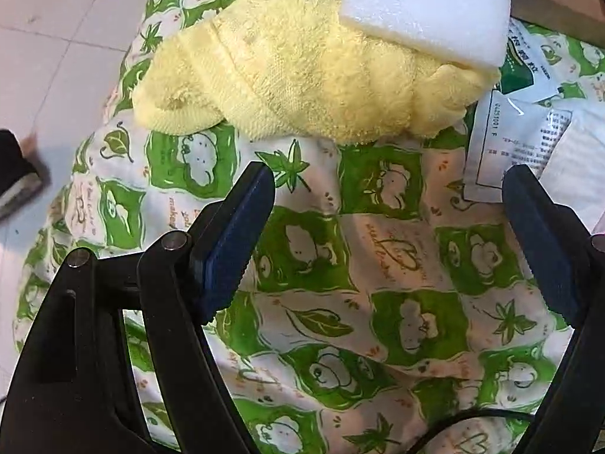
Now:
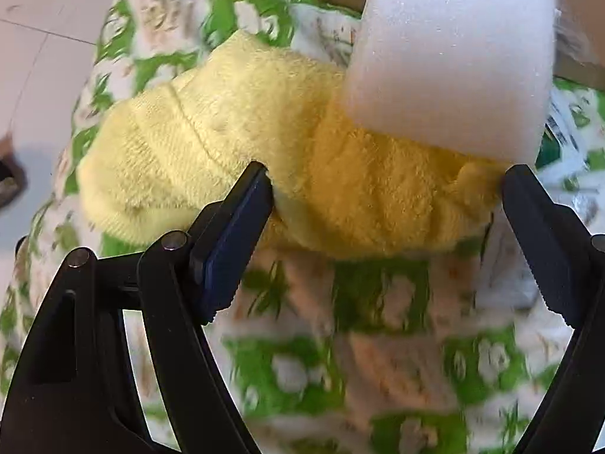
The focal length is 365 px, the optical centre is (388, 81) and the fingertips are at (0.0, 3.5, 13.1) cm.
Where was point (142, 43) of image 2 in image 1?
out of view
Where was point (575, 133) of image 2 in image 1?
[546, 67]
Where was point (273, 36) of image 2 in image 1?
out of view
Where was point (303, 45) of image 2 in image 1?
out of view
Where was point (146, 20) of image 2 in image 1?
out of view
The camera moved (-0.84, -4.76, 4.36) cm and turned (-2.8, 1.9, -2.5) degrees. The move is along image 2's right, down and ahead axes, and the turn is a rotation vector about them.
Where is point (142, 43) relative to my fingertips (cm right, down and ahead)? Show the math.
Match in image 1: out of view, so can't triangulate
Depth ≈ 14.3 cm
Right of the camera ≈ -11.6 cm
Down from the camera ≈ -1.8 cm
Offset = (right, down, depth) - fingertips = (-11.6, -1.8, 14.3) - (0.0, 3.5, 13.1) = (-11.6, -5.3, 1.2) cm
Between the fingers? no
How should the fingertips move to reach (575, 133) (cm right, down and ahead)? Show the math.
Match in image 1: (546, 67)
Lens distortion: too large to triangulate
Depth ≈ 19.3 cm
Right of the camera ≈ 11.0 cm
Down from the camera ≈ 3.1 cm
Offset = (right, down, depth) - fingertips = (11.0, 3.1, 19.3) - (0.0, 3.5, 13.1) = (11.0, -0.4, 6.2) cm
Between the fingers? no
